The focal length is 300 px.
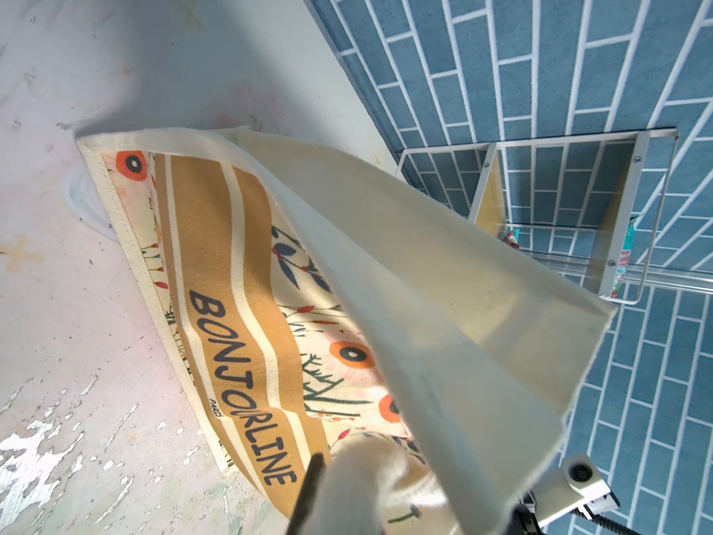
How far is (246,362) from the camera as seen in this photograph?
199 mm

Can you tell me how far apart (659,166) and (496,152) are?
22.3 cm

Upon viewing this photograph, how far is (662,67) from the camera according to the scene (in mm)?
366

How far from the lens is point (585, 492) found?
30.5 cm

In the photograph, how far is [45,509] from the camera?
0.207m

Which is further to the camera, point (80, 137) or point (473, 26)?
point (473, 26)

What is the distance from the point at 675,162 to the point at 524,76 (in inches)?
10.45

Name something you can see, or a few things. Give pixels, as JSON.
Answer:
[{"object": "thick rope", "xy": [359, 486]}]

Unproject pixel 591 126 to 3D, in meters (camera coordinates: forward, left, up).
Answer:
(0.465, -0.325, 0.182)

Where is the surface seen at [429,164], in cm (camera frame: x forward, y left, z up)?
(65.3, -14.7, 19.5)

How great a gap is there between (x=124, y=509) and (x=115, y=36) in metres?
0.382

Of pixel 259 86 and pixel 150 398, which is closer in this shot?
pixel 150 398

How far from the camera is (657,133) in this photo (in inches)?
17.33

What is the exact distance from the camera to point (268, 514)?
438 mm

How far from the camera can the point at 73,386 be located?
0.214 m

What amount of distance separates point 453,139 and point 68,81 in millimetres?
526

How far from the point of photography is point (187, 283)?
196 mm

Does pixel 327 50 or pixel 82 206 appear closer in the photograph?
pixel 82 206
